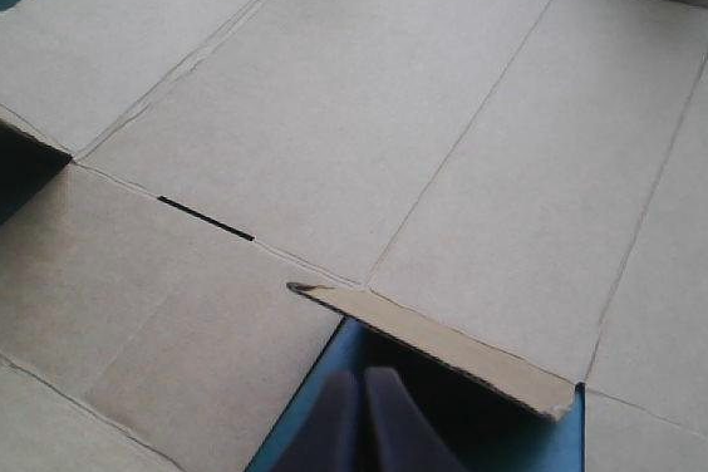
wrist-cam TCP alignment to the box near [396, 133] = 24 millimeters right, then 13 millimeters up
